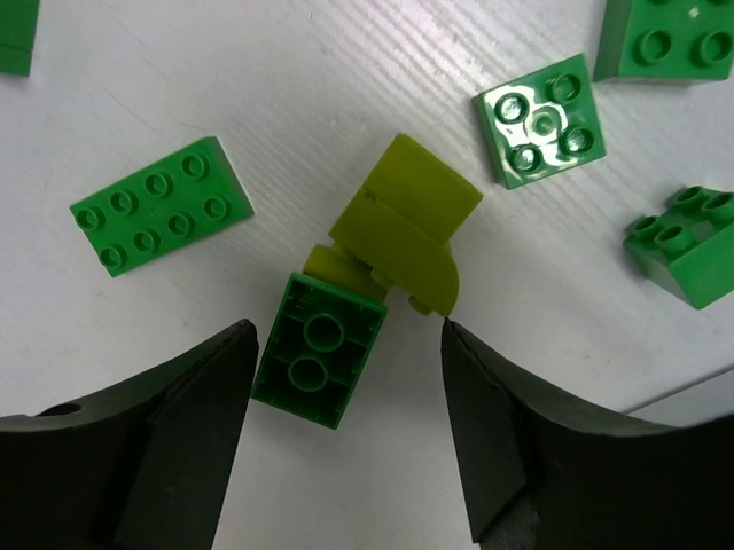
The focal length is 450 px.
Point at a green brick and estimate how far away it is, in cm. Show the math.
Position in the image: (539, 123)
Endpoints: (525, 77), (559, 172)
Apparent size = √((559 − 525)² + (172 − 77)²) = 101 px
Physical size ≈ 3.0 cm
Distance = focal length × physical size / apparent size = 450 × 3.0 / 101 = 13.4 cm
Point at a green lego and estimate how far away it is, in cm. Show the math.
Position in the image: (187, 195)
Endpoints: (141, 170), (180, 247)
Apparent size = √((180 − 141)² + (247 − 170)²) = 86 px
Physical size ≈ 3.1 cm
Distance = focal length × physical size / apparent size = 450 × 3.1 / 86 = 16.2 cm
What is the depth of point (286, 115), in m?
0.161
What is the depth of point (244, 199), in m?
0.168
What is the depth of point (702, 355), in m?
0.175
